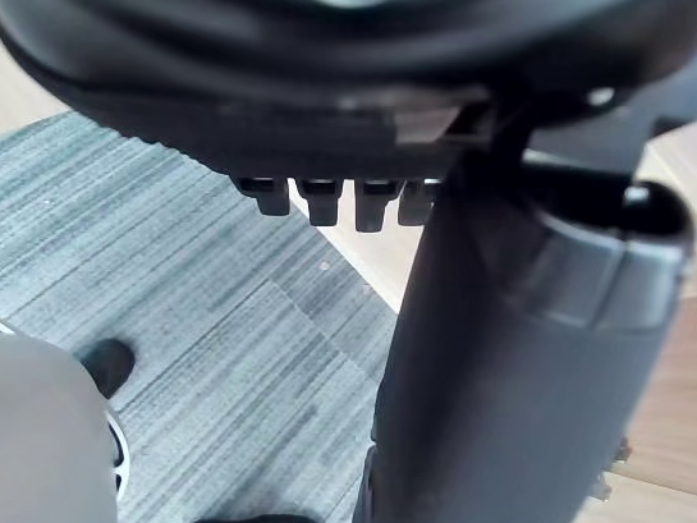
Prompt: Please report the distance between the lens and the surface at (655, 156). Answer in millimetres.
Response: 228mm, roughly.

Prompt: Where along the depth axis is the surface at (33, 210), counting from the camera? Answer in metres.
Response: Estimated at 0.517m.

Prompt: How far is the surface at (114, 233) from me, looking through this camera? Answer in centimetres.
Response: Depth: 54.4cm.

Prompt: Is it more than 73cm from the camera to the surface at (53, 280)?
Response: No

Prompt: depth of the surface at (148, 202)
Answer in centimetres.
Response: Around 56.6cm.

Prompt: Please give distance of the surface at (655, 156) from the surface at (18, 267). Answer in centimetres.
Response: Roughly 67.9cm in a straight line.

